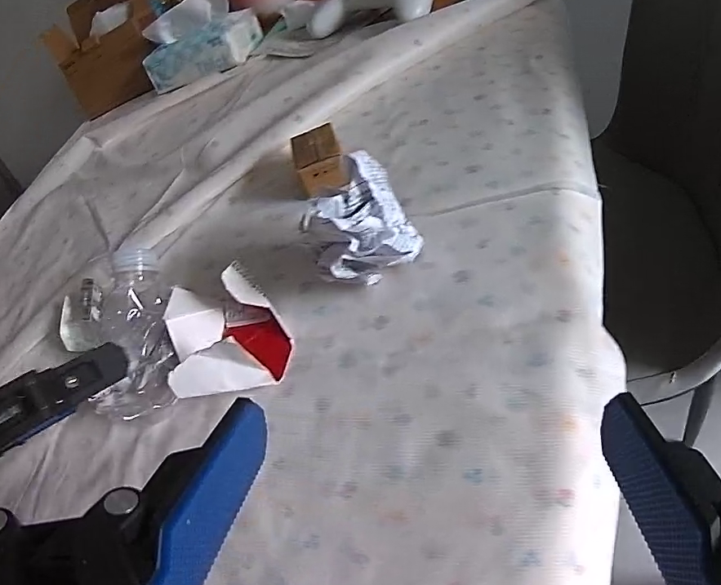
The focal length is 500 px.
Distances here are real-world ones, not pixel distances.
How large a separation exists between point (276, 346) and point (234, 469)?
0.162 metres

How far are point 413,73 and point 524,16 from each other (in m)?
0.136

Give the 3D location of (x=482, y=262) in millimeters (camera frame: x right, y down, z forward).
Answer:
(63, -15, 254)

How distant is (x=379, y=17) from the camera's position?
50.9cm

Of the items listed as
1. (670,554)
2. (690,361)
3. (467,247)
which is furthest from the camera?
(690,361)

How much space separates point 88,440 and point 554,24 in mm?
508

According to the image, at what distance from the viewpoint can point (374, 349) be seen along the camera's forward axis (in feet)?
0.800

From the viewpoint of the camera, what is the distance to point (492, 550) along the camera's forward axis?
0.168 m

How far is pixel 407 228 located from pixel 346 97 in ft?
0.585

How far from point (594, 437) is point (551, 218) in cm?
12.5

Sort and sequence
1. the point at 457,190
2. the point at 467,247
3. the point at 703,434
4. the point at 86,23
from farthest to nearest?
1. the point at 703,434
2. the point at 86,23
3. the point at 457,190
4. the point at 467,247

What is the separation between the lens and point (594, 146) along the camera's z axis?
27.15 inches

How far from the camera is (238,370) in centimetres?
23.7

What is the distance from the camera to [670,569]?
68mm

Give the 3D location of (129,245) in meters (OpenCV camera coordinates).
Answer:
(-0.182, -0.034, 0.362)

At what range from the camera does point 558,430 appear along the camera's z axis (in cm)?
18.9

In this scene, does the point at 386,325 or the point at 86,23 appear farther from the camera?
the point at 86,23

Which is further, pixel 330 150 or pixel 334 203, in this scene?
pixel 330 150

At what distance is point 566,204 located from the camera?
26.2 cm

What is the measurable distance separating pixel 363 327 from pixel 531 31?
0.333 m

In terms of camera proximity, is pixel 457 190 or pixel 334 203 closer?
pixel 334 203

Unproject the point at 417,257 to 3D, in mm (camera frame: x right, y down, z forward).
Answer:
(31, -19, 272)

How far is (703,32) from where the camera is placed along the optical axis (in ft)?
1.439
